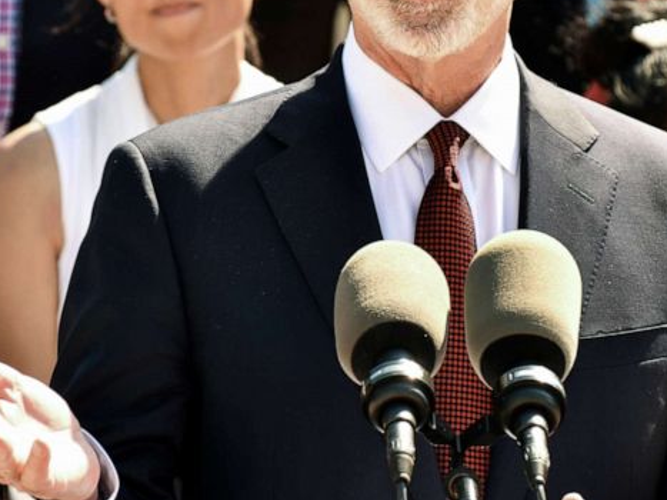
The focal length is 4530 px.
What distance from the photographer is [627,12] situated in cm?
1017

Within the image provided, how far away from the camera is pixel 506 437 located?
5.57 meters

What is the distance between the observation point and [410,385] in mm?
4624

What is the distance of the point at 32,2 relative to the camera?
10412 mm

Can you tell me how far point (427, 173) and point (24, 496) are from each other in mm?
1264

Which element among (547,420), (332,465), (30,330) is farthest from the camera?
(30,330)

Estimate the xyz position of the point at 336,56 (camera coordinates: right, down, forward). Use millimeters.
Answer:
(4, -275, 6426)

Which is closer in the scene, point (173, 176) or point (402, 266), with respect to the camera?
point (402, 266)

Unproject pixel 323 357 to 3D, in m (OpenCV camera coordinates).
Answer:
(-0.01, 0.14, 5.79)

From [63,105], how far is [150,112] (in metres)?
0.21

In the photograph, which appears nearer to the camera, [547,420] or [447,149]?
[547,420]

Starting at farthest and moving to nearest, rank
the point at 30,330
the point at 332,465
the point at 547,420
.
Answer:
the point at 30,330 > the point at 332,465 > the point at 547,420

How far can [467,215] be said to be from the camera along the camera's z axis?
19.7ft

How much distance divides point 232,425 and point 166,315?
165mm

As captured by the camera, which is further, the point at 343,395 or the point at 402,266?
the point at 343,395

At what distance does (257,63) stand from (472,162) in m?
4.74

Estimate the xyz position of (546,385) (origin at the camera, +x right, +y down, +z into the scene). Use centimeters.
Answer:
(22, 14, 469)

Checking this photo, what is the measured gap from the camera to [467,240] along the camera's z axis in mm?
5949

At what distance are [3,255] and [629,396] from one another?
353 centimetres

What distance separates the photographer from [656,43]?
9.82 meters

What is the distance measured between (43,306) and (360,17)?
3.01m

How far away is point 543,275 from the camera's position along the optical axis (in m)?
4.85

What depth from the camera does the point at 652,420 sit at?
581 centimetres
